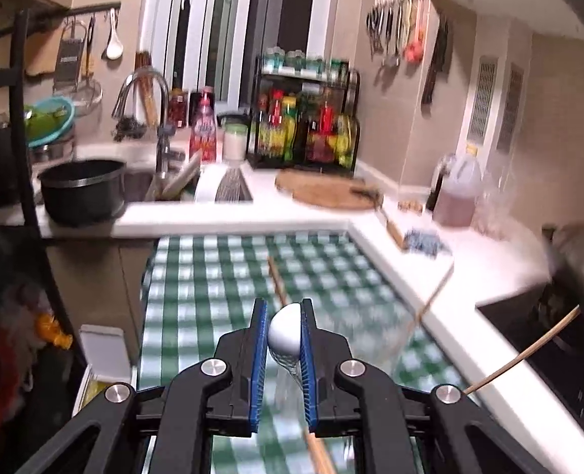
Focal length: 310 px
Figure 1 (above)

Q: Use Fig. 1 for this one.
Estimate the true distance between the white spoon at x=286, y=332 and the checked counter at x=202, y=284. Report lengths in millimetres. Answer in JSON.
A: {"estimate_mm": 494}
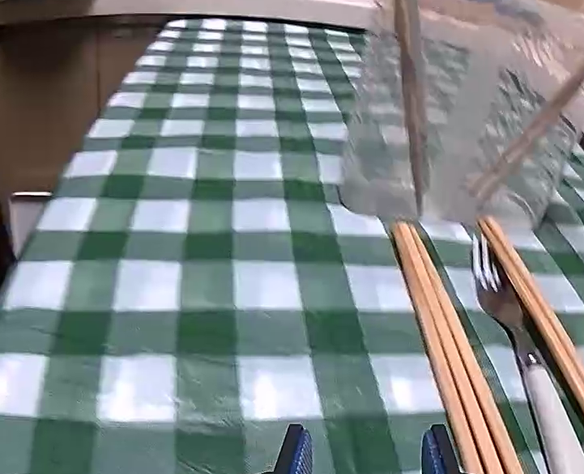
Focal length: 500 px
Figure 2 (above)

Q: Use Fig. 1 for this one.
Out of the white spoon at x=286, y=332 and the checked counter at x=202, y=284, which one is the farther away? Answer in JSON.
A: {"estimate": "checked counter"}
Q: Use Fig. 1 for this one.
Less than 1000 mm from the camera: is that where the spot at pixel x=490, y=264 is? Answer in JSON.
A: {"estimate": true}
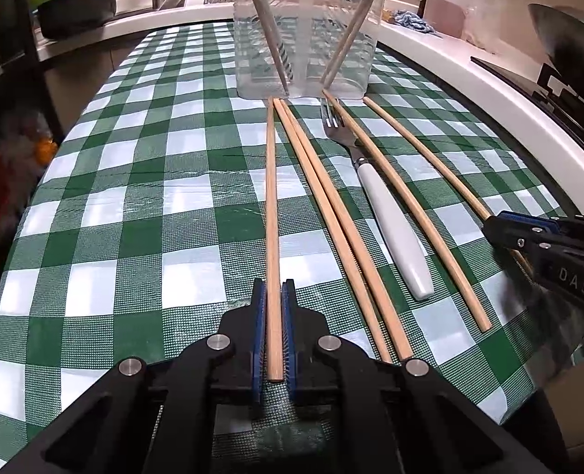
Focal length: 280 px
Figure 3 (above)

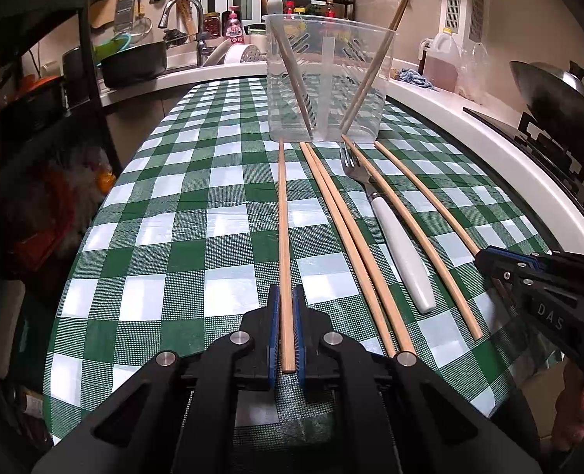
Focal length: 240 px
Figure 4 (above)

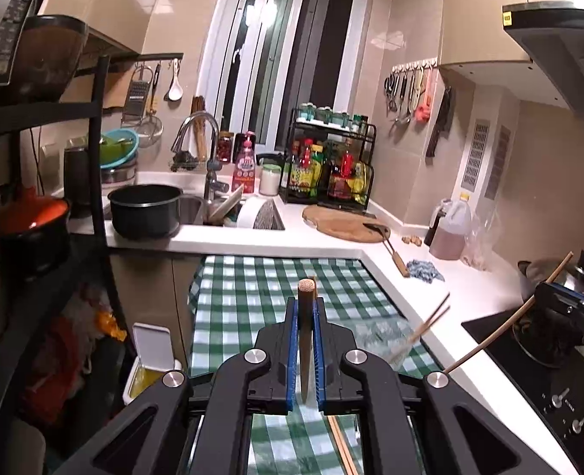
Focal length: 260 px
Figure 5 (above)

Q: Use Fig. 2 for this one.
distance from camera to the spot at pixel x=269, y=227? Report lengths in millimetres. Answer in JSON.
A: {"estimate_mm": 280}
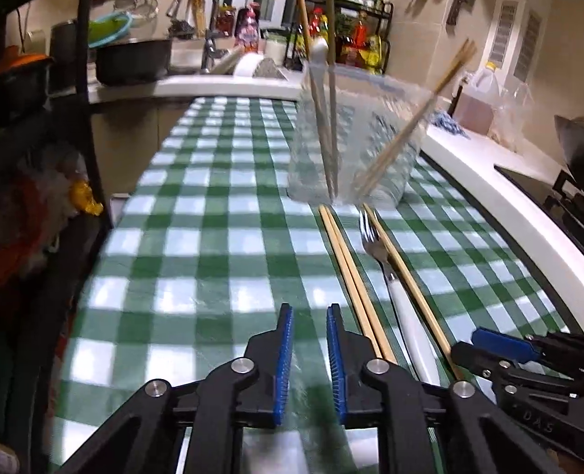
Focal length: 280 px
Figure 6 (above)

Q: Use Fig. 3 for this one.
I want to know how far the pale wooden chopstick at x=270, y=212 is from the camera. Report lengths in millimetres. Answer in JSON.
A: {"estimate_mm": 158}
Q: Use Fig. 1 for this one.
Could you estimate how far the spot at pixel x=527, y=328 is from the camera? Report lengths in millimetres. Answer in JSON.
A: {"estimate_mm": 452}
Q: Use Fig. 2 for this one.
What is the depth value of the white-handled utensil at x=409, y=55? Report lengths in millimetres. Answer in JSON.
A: {"estimate_mm": 248}
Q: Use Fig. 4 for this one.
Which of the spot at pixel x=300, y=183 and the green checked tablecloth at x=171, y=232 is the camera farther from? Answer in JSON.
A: {"estimate": "spot at pixel x=300, y=183"}
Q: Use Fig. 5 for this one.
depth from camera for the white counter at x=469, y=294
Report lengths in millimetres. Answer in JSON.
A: {"estimate_mm": 633}
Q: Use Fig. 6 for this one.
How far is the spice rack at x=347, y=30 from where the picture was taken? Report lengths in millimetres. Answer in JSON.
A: {"estimate_mm": 936}
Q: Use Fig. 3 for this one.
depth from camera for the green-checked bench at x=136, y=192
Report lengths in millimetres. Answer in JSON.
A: {"estimate_mm": 162}
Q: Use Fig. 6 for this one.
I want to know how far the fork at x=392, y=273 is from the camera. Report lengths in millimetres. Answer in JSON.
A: {"estimate_mm": 235}
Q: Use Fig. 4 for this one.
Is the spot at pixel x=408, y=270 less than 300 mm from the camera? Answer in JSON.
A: {"estimate": true}
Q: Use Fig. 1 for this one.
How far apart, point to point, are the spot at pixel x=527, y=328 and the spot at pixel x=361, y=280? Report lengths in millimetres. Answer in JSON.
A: {"estimate_mm": 377}
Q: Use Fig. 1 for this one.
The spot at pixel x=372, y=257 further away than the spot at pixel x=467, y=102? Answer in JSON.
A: {"estimate": false}
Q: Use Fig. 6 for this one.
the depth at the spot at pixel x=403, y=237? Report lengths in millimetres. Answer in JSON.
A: {"estimate_mm": 293}
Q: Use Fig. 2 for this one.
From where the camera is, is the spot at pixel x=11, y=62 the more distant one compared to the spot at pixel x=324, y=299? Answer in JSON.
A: {"estimate": true}
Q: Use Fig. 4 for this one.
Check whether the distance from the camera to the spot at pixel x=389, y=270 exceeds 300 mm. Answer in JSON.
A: {"estimate": false}
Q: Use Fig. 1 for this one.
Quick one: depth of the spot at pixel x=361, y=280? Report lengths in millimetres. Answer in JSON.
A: {"estimate_mm": 661}
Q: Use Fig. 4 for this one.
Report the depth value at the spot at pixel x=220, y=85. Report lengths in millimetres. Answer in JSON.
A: {"estimate_mm": 524}
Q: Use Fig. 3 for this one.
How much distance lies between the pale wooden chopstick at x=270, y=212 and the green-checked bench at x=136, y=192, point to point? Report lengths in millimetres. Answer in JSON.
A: {"estimate_mm": 90}
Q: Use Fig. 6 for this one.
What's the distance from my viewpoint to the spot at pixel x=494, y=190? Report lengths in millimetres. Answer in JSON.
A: {"estimate_mm": 336}
